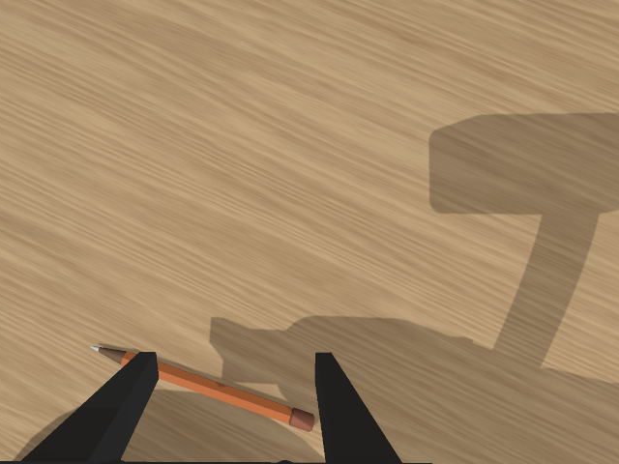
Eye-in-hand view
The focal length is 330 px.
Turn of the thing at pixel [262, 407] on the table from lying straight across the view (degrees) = 17
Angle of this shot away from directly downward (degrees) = 4
